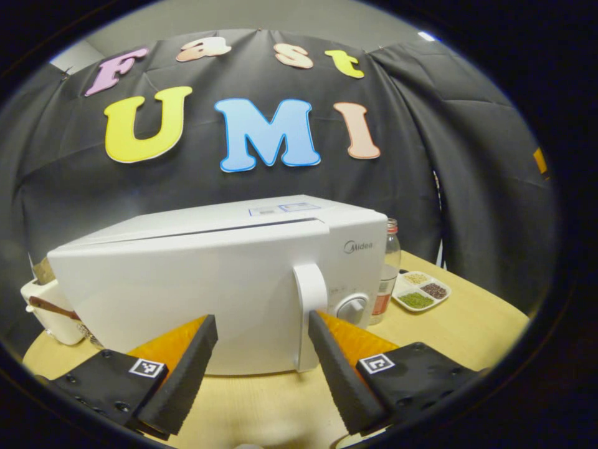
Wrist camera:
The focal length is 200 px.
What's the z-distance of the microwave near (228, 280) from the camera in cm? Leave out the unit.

16

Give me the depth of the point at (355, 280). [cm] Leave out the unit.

20

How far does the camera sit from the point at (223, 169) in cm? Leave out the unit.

58

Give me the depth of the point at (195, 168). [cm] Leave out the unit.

54

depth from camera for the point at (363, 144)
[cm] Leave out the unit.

76

